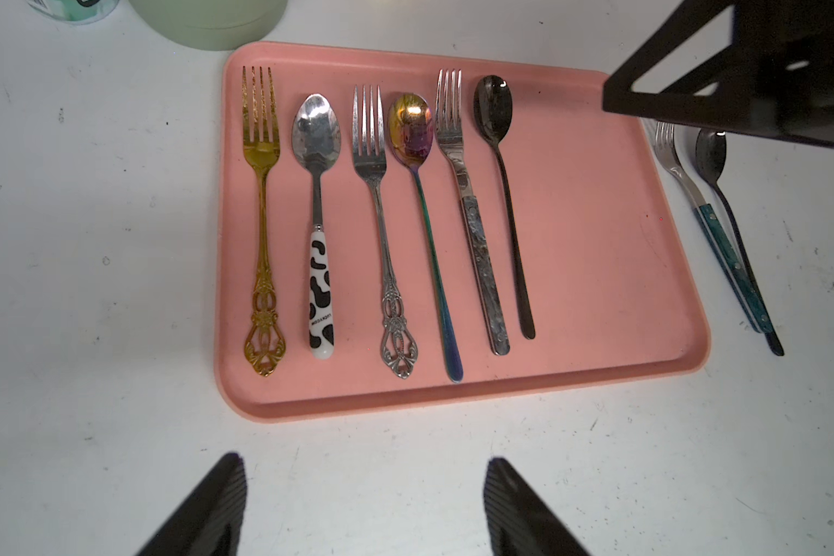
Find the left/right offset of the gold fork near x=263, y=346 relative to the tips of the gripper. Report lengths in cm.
Roughly 6.8 centimetres left.
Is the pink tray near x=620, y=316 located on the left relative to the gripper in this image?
No.
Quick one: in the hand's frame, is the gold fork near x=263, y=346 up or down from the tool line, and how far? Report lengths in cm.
It's 6.4 centimetres down.
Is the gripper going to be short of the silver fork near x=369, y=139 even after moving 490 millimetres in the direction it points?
No.
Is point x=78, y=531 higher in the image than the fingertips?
No.
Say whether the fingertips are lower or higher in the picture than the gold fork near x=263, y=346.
In the picture, the fingertips appear lower than the gold fork near x=263, y=346.
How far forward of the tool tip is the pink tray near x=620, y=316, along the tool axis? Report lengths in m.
I'd say 0.186 metres.
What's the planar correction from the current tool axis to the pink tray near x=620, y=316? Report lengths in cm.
Move 20.6 centimetres right and 8.4 centimetres down.
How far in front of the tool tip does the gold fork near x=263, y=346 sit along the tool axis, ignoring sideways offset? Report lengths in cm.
It's 12.6 centimetres.
